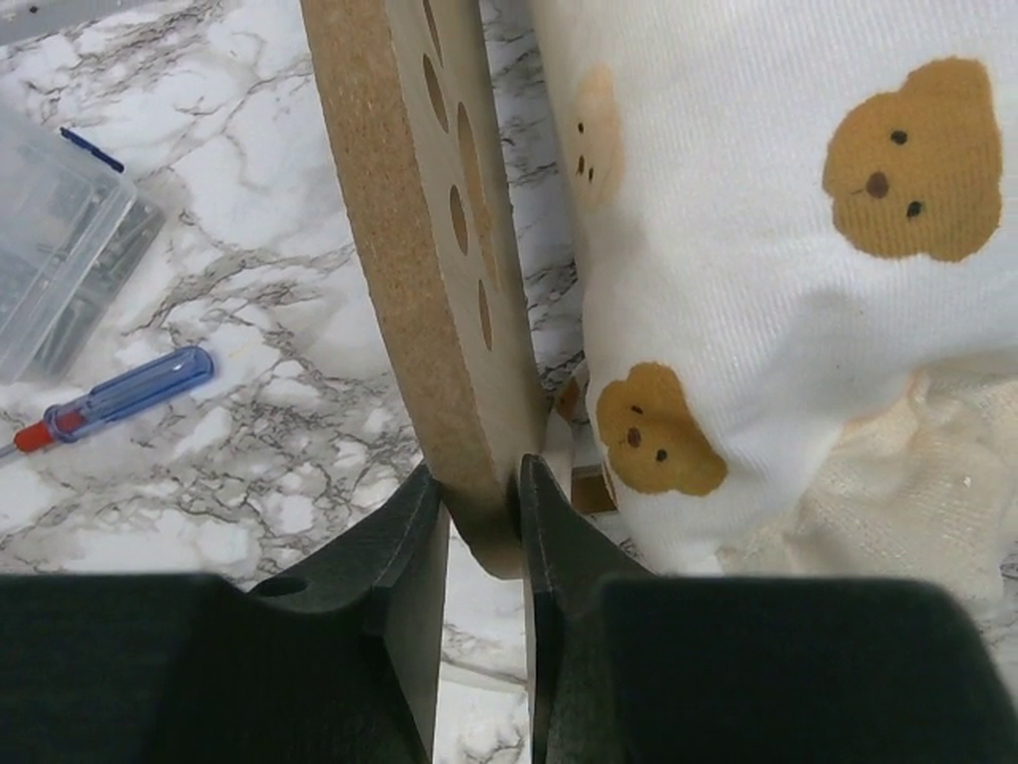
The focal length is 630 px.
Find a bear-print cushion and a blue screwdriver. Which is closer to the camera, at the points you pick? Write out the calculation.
Bear-print cushion: pixel (789, 171), depth ≈ 14.4 cm
Blue screwdriver: pixel (178, 373), depth ≈ 34.8 cm
Compare the depths: 14.4 < 34.8
Answer: bear-print cushion
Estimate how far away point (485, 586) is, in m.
0.326
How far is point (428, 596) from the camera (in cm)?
9.1
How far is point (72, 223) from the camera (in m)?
0.339
